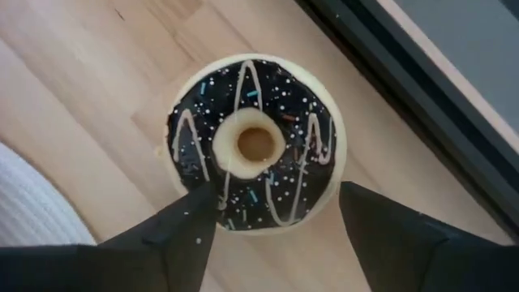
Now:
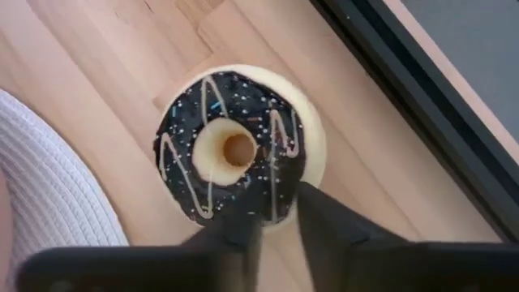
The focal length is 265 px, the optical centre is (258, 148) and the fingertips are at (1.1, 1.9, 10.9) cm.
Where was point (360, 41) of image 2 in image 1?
[352, 41]
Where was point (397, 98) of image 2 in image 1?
[394, 97]
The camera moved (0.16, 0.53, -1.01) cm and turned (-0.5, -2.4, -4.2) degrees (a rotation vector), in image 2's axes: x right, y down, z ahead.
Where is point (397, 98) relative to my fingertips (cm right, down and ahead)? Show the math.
Same point in image 1: (394, 97)
Lens distortion: small
Corrected for the turn = (394, 97) rotated by (0.5, 2.4, 4.2) degrees = (412, 104)
Disparity in x = 412 − 397 = 15 px
Pixels from centre = 412 − 258 = 154 px
Depth = (focal length × move right − pixels from centre × move ahead) ÷ disparity = (265 × 0.16 − 154 × (-1.01)) ÷ 15 = (42.4 − (-155.54)) ÷ 15 = 197.94 ÷ 15 = 13.2 cm
Right of the camera = (x − centre x) × depth ÷ focal length = (397 − 258) × 13.2 ÷ 265 = 6.9 cm
Down from the camera = (y − centre y) × depth ÷ focal length = (98 − 148) × 13.2 ÷ 265 = -2.5 cm
From the fingertips = (right, down, depth) − fingertips = (6.9, -2.5, 13.2) − (1.1, 1.9, 10.9) = (5.8, -4.4, 2.3) cm
Would the fingertips close on that exact spot? no
